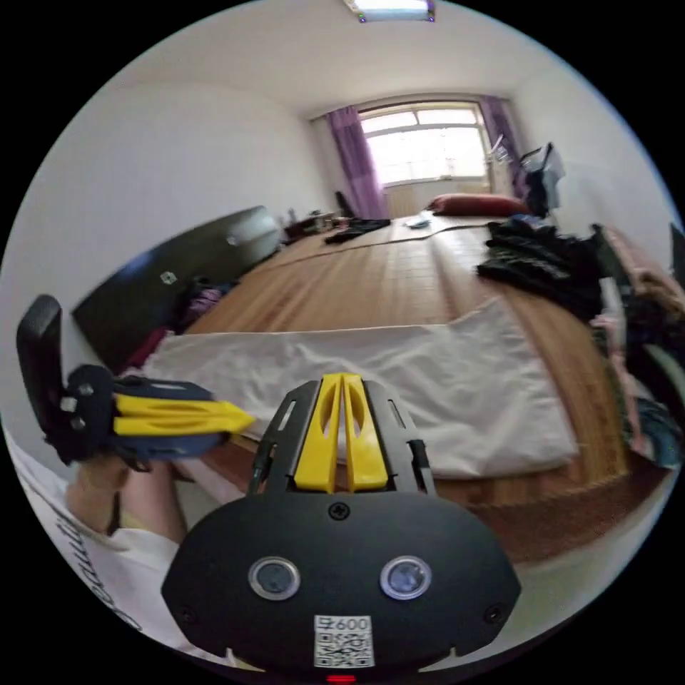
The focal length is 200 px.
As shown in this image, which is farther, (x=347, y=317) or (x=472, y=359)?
(x=347, y=317)

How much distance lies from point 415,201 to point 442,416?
7843 millimetres

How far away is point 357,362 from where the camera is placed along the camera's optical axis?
70.5 centimetres

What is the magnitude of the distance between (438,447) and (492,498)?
16.7 cm

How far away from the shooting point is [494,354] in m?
0.471

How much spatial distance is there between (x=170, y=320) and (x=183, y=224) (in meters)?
1.614

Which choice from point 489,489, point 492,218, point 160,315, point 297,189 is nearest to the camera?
point 489,489

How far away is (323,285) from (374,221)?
6.887 ft

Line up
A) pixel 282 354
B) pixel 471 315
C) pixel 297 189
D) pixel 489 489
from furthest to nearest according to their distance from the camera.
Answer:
pixel 297 189
pixel 282 354
pixel 471 315
pixel 489 489

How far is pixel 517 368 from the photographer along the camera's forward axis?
0.397 meters

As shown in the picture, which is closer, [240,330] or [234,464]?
[234,464]

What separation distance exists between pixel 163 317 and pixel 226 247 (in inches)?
62.86

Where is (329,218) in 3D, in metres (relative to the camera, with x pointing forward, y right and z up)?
(4.424, -0.223, 3.344)

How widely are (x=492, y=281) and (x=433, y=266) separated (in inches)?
17.58

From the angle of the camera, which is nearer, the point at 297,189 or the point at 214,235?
the point at 214,235

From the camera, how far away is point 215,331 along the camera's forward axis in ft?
4.708

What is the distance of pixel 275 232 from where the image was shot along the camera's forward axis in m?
3.844

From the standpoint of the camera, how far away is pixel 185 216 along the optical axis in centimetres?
219.2

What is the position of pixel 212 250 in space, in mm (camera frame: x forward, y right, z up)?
(2636, -2021, 1644)

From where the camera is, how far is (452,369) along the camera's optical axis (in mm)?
532

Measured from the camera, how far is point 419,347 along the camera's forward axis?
0.652 m

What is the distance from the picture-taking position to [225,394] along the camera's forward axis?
0.777 m

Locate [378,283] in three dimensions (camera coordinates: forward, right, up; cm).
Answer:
(114.0, 23.8, 40.6)
